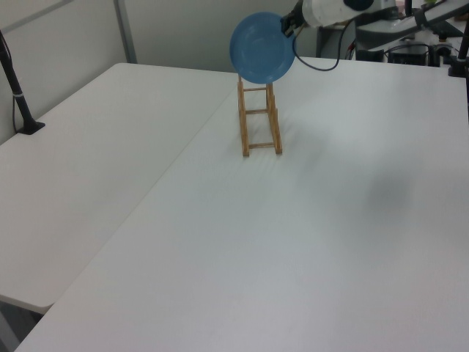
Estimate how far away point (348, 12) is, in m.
0.96
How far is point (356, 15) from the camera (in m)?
0.97
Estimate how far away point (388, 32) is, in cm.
101.6
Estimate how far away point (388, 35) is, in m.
1.02
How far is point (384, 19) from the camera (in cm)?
101.3
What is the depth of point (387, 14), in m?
1.01
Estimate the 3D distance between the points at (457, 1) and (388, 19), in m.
0.15
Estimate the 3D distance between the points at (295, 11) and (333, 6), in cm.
17.6
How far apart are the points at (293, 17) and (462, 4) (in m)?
0.41
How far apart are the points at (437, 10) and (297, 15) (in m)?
0.33
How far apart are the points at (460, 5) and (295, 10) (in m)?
0.39
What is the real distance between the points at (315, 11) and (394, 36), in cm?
18.9
